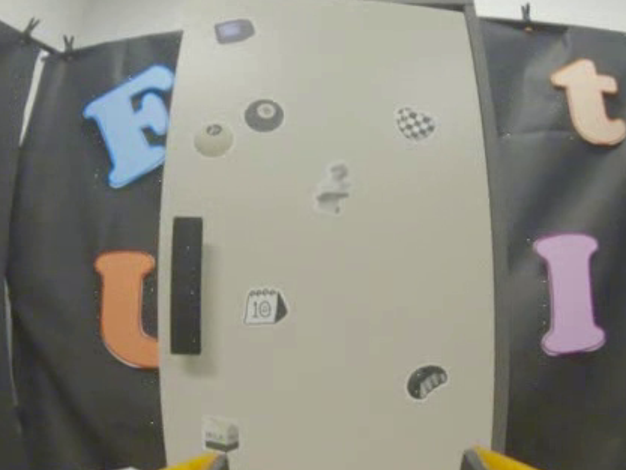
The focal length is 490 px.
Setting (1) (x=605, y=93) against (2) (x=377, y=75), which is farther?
(1) (x=605, y=93)

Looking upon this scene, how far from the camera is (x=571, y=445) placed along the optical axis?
0.929 meters

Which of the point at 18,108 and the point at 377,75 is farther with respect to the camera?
the point at 18,108

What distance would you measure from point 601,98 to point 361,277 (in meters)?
1.015

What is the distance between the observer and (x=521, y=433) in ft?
3.125

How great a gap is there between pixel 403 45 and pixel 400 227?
0.263 m

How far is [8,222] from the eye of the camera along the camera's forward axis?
115.4cm

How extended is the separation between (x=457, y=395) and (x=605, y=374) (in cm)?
72.9

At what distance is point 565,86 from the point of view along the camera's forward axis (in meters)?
1.095

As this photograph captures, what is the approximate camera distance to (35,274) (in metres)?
1.140

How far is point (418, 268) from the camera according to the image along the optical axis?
19.64 inches

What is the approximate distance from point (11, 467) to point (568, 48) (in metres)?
1.956

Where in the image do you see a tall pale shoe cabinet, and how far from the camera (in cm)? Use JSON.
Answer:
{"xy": [337, 319], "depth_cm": 47.9}

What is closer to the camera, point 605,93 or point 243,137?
point 243,137

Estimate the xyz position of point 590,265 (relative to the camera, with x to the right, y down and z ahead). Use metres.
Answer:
(0.633, 0.067, 0.997)

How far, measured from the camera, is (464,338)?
485 mm

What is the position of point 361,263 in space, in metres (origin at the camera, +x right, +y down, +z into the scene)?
(0.048, 0.033, 0.495)

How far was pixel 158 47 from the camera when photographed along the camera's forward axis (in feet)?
4.247

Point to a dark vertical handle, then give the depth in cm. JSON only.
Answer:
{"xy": [186, 286], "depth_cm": 45.3}
